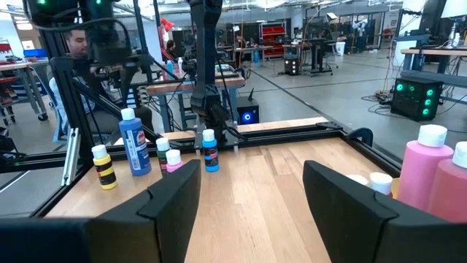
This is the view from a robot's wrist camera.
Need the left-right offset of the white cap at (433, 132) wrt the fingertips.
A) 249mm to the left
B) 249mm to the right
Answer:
B
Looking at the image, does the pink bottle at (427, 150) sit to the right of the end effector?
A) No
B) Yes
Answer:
B
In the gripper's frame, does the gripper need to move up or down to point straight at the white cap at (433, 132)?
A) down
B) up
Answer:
A
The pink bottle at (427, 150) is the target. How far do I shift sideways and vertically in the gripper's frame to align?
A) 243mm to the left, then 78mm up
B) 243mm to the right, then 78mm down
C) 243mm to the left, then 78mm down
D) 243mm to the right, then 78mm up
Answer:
B
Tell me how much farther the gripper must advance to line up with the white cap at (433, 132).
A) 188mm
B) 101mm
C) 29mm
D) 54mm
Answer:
A
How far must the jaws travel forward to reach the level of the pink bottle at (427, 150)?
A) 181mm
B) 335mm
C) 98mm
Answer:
A
